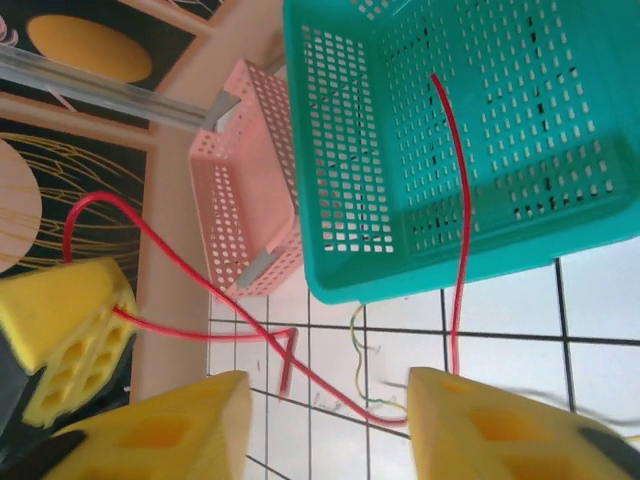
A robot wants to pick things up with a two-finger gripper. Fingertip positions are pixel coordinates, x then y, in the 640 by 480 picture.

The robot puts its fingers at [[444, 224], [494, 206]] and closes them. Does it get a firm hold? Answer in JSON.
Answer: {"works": true}

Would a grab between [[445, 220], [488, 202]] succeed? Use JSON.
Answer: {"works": true}

